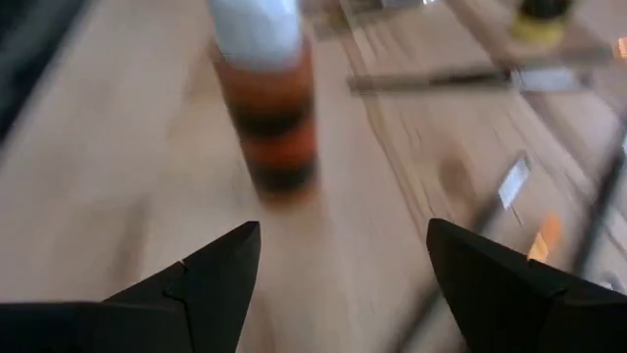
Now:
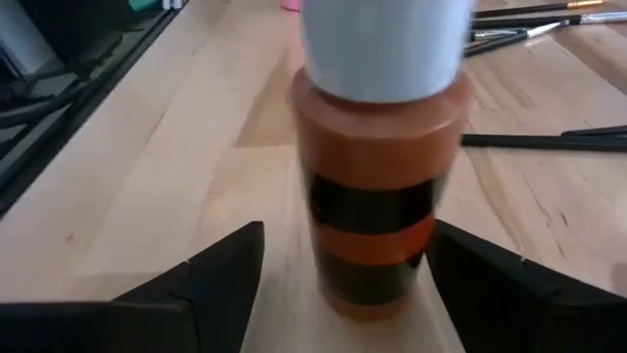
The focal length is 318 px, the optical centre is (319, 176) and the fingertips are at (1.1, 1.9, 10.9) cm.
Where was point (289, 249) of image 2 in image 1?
[233, 175]
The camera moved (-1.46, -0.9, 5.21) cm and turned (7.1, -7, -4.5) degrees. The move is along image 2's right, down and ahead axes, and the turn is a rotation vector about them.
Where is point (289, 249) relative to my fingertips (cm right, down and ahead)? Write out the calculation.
In image 1: (233, 175)
Lens distortion: small
Without the rotation = (233, 175) rotated by (-7.1, 7, 4.5) degrees = (272, 209)
Disparity in y = 209 - 249 = -40 px
Pixels from centre = 209 - 176 = 33 px
Depth = (focal length * move down - pixels from centre * move ahead) / disparity = (318 * (-0.9) - 33 * 5.21) / (-40) = (-286.2 - 171.93) / (-40) = -458.13 / (-40) = 11.5 cm
Right of the camera = (x - centre x) * depth / focal length = (289 - 319) * 11.5 / 318 = -1.1 cm
Down from the camera = (y - centre y) * depth / focal length = (249 - 176) * 11.5 / 318 = 2.6 cm
From the fingertips = (right, down, depth) - fingertips = (-1.1, 2.6, 11.5) - (1.1, 1.9, 10.9) = (-2.2, 0.7, 0.6) cm
Is that point where the fingertips would close? maybe
